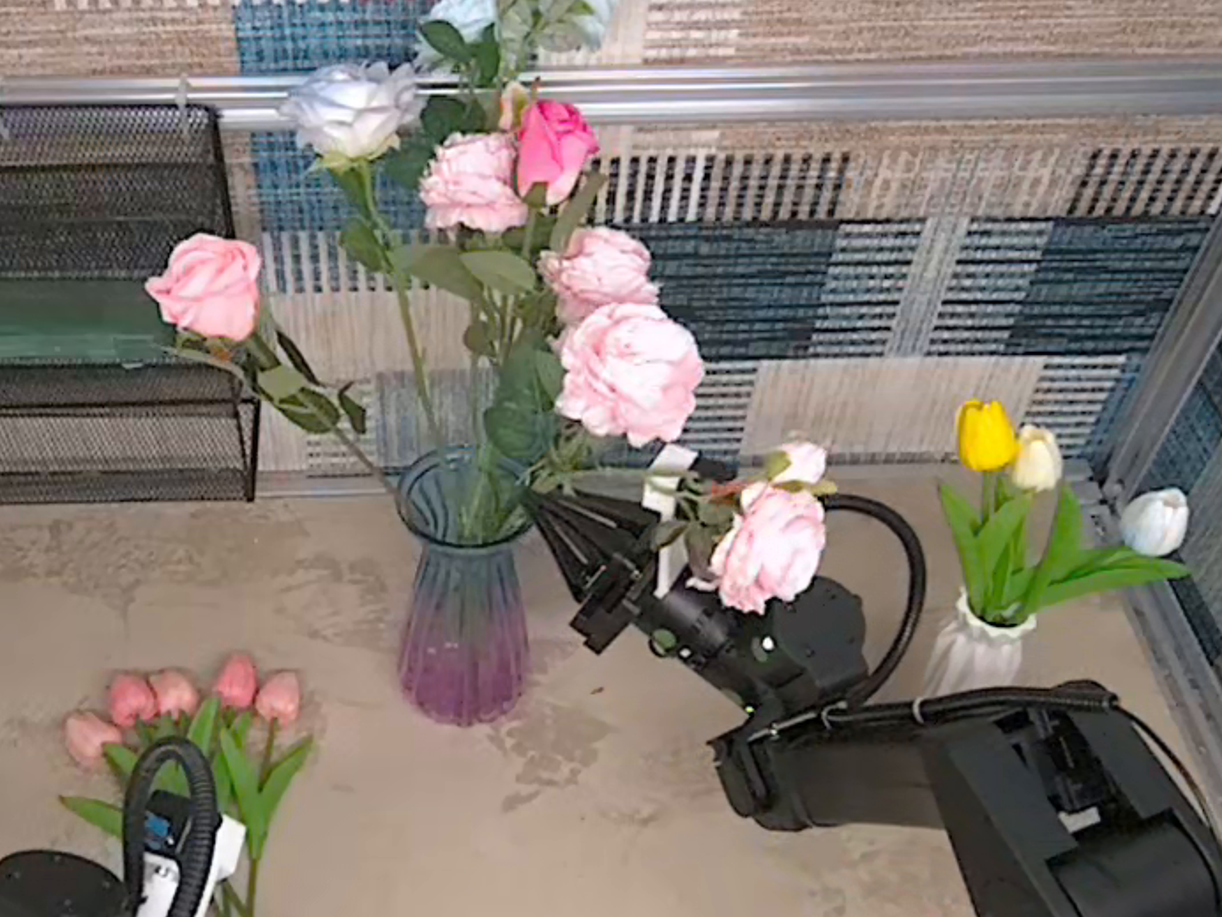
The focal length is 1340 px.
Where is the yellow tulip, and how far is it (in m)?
(986, 440), 0.833 m
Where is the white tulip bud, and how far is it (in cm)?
(1157, 520), 78.4 cm
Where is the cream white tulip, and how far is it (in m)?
(1037, 462), 0.832 m
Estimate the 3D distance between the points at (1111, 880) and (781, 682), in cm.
24.6
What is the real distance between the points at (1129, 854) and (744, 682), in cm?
28.1
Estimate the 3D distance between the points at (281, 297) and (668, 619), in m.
0.477
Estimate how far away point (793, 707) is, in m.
0.789
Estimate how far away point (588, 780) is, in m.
1.039
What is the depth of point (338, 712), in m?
1.075
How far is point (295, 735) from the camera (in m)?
1.062
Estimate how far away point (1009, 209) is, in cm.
106.9
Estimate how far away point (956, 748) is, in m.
0.610
